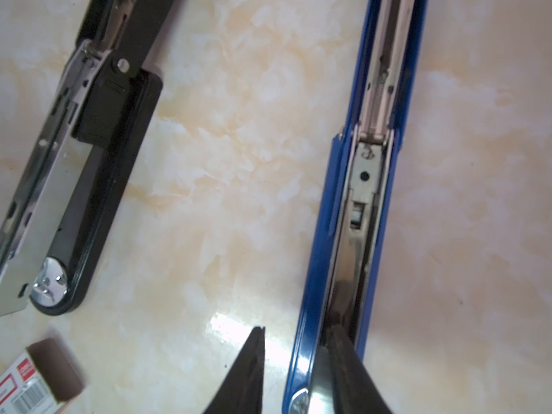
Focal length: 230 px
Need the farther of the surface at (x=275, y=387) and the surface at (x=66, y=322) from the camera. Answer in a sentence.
It would be the surface at (x=66, y=322).
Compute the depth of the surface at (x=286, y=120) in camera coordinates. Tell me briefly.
Depth: 127 mm.
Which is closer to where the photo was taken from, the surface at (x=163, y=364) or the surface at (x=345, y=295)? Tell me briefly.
The surface at (x=345, y=295), by the look of it.
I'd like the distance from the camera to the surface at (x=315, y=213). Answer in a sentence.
It's roughly 123 mm from the lens.
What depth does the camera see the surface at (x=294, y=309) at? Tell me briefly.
Around 126 mm.
